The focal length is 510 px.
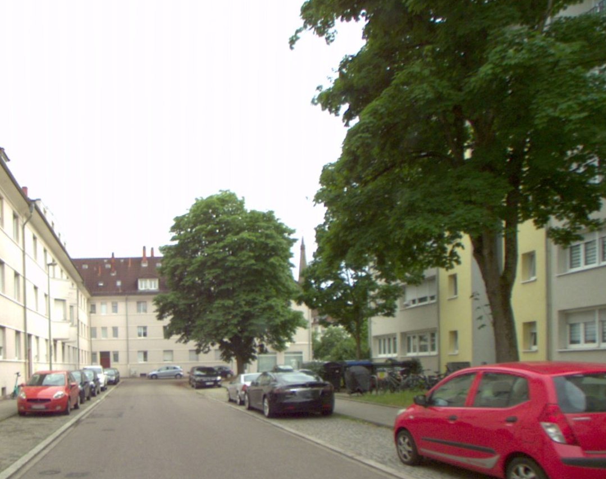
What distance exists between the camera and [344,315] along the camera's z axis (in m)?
29.9

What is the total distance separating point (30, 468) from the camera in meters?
7.16

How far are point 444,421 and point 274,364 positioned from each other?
58077mm

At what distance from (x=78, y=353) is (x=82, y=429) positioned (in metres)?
37.2

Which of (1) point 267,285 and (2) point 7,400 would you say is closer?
(2) point 7,400

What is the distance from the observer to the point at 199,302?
45144 millimetres

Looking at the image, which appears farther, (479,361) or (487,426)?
(479,361)

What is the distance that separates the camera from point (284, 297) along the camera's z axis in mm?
47686

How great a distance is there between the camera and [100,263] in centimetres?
6356

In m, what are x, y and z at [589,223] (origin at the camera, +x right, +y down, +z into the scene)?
(7.54, -0.14, 18.11)

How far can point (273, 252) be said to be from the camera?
44174 millimetres

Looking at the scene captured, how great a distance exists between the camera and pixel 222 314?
42.1 metres

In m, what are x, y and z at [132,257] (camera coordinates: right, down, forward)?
(-21.78, 1.47, 65.67)

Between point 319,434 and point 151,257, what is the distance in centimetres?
5965

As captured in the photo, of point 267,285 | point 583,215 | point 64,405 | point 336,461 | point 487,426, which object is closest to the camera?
point 487,426

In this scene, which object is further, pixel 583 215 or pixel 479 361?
pixel 479 361

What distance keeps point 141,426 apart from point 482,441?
9141 mm

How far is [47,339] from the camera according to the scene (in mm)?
29653

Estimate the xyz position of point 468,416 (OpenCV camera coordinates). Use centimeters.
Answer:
(200, 222, 701)

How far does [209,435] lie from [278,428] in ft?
7.91

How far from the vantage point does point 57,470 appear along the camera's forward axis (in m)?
7.02

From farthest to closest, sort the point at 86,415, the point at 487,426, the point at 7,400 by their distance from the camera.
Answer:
the point at 7,400 → the point at 86,415 → the point at 487,426

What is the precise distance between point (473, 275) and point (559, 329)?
5580 mm
